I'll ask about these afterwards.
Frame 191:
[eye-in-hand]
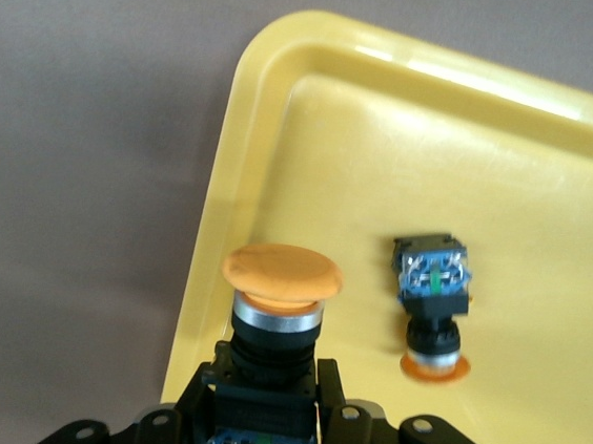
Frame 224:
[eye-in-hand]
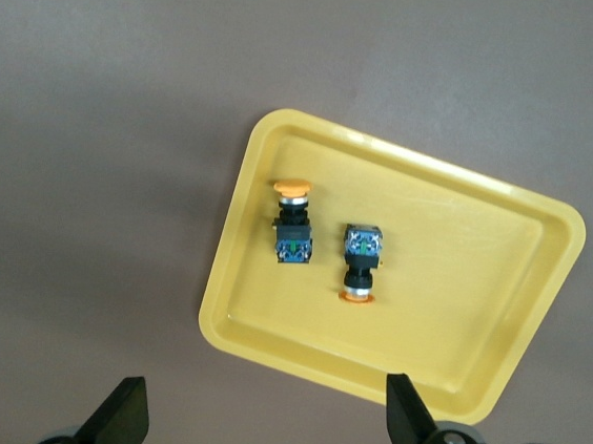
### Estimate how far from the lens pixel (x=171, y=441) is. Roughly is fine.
20 inches.

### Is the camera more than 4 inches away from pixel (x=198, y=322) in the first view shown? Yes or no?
Yes.

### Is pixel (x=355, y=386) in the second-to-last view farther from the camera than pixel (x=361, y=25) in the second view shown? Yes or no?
No.

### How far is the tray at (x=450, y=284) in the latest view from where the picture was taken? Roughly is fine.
17 inches.

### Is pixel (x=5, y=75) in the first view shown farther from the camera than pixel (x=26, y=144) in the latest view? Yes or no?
No.

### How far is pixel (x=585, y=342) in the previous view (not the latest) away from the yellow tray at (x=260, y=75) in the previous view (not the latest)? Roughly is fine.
9 inches.

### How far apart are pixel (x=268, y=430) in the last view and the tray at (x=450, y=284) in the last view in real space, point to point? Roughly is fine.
11 inches.

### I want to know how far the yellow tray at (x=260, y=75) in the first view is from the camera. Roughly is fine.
7 inches.

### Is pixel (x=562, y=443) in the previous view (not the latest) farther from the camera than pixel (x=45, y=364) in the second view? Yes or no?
No.

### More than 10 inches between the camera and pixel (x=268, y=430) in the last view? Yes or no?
Yes.

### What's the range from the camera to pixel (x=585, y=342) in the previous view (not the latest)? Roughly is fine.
9 inches.

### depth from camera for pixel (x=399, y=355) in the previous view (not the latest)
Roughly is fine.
10 inches.

